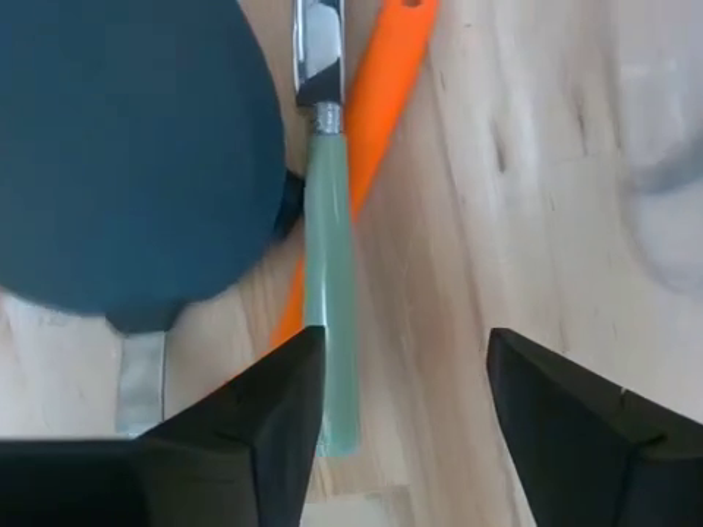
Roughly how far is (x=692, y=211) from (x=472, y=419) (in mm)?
95

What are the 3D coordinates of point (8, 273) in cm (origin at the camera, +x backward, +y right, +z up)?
(-16.1, -11.5, -0.3)

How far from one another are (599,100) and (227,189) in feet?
0.382

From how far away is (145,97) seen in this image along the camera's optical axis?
0.423 ft

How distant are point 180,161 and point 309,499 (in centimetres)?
12.1

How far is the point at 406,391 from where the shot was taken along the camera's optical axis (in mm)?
159

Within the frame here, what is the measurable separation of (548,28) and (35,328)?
20.0 cm

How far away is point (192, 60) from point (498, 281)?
0.110 metres

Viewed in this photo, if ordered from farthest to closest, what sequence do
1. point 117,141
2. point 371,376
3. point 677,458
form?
point 371,376 → point 117,141 → point 677,458

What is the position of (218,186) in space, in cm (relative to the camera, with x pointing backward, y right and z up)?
(-14.1, -3.9, 2.3)

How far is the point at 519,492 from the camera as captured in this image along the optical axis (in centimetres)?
15.8

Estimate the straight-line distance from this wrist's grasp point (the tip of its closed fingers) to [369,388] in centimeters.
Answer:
5.7

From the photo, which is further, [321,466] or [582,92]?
[321,466]

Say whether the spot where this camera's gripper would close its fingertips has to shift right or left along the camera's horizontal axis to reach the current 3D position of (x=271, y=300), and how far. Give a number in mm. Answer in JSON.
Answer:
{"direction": "left", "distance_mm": 40}

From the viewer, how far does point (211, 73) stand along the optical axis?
12.5 cm

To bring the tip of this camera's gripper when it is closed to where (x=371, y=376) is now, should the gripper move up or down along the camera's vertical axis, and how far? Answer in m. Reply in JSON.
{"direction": "down", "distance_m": 0.019}

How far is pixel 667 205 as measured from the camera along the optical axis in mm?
144

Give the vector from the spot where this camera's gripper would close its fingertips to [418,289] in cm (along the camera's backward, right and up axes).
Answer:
(-4.6, 0.8, 1.1)

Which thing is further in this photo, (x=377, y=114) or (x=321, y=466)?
(x=321, y=466)

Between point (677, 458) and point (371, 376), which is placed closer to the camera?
point (677, 458)

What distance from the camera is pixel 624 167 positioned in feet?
0.473

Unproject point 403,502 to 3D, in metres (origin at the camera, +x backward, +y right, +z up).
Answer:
(-0.163, 0.018, -0.083)

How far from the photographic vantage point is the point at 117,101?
0.130 metres

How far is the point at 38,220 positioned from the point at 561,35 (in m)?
0.172

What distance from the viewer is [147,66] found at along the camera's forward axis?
0.409 feet

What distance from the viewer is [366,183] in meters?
0.148

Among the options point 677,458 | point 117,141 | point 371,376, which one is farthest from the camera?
point 371,376
